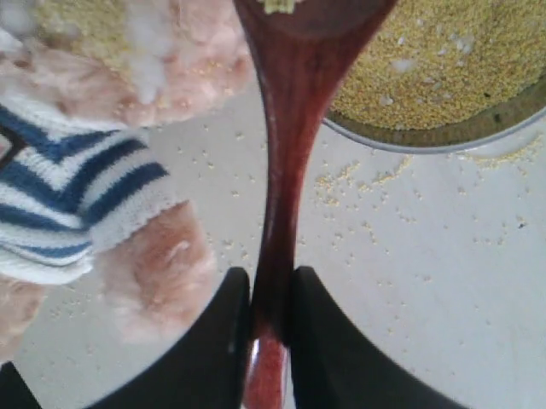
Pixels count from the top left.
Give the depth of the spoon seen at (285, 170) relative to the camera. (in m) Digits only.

0.099

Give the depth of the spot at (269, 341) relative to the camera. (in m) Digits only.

0.106

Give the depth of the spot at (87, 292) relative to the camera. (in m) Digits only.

0.290

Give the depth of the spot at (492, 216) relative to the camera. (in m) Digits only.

0.230

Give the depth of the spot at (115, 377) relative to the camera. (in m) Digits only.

0.297

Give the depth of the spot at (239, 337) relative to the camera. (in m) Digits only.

0.088

